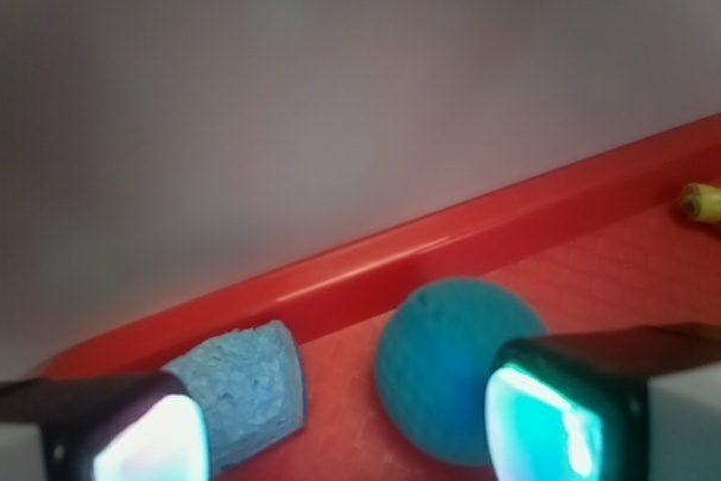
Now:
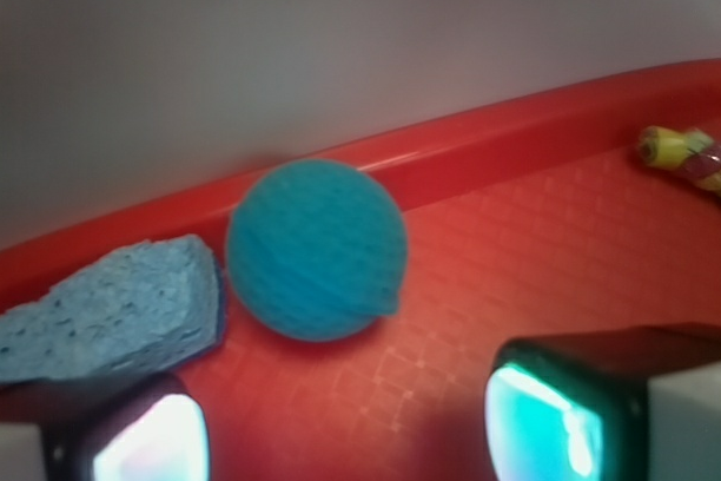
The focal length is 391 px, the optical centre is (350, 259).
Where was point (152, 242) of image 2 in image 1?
[240, 330]
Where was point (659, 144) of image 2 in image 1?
[701, 201]
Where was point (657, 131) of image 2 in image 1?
[698, 188]
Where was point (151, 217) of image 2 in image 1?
[233, 304]
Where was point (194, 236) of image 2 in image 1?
[279, 322]
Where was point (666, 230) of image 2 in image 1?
[715, 282]
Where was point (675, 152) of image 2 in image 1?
[716, 208]
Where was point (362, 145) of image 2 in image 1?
[425, 223]
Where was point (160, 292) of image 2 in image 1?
[254, 382]
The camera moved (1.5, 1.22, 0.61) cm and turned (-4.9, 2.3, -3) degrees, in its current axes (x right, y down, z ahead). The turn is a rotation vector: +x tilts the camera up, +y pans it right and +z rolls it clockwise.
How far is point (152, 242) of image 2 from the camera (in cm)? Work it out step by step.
In image 1: (240, 330)
Lens distortion: small
With the camera's turn undone = (240, 330) rotated by (4.9, -2.3, 3) degrees = (221, 290)
Disparity in x = 221 - 152 = 69 px
Pixels from centre = 221 - 350 = -129 px
Depth = (focal length * move right - pixels from centre * move ahead) / disparity = (391 * 1.5 - (-129) * 0.61) / 69 = (586.5 - (-78.69)) / 69 = 665.19 / 69 = 9.6 cm
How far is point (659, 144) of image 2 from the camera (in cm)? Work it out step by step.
In image 1: (701, 201)
Lens distortion: too large to triangulate
Depth ≈ 11.1 cm
